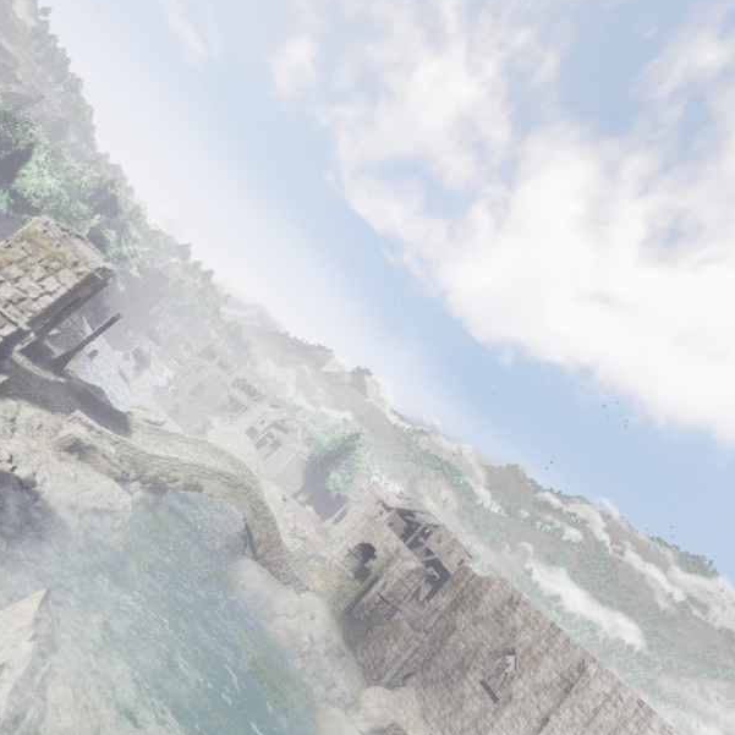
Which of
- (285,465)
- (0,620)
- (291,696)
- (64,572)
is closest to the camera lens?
(0,620)

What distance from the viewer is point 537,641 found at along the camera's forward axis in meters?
23.0

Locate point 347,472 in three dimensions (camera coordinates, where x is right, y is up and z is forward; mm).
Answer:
(-2733, -14468, 52904)

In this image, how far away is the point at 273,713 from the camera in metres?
17.0

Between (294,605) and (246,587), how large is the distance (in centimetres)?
358

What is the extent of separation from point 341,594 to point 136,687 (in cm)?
2073

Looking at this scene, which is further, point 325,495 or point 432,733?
point 325,495

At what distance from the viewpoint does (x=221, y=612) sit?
2061 centimetres

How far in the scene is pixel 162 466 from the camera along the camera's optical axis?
71.1 feet

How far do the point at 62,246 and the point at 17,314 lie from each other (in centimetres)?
333

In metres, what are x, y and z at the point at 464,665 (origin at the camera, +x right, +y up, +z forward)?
(6.05, -18.85, 24.25)

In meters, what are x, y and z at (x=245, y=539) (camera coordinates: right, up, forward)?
(-9.37, -13.25, 29.49)

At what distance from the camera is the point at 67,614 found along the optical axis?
12.8 m

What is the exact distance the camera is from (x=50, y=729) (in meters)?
9.57

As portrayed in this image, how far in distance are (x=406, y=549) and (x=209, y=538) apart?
56.2 feet

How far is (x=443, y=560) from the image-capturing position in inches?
1695

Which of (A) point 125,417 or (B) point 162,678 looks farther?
(A) point 125,417

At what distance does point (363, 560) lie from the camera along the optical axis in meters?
36.0

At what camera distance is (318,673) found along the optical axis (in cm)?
2146

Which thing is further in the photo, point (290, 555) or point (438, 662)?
point (290, 555)

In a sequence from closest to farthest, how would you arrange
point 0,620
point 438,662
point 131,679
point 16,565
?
1. point 0,620
2. point 16,565
3. point 131,679
4. point 438,662

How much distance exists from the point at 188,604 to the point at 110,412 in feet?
39.0

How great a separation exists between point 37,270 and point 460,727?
1241 inches
